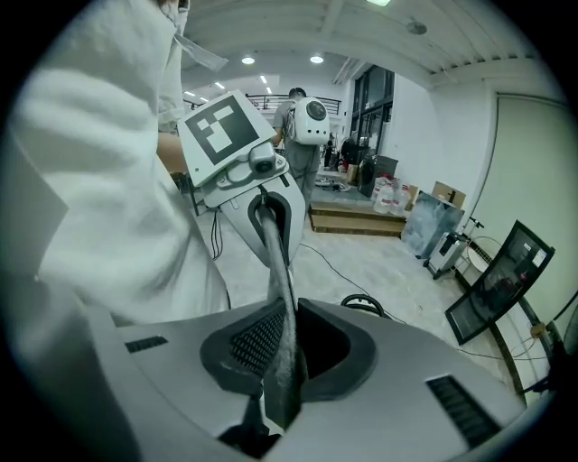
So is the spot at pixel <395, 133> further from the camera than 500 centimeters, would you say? no
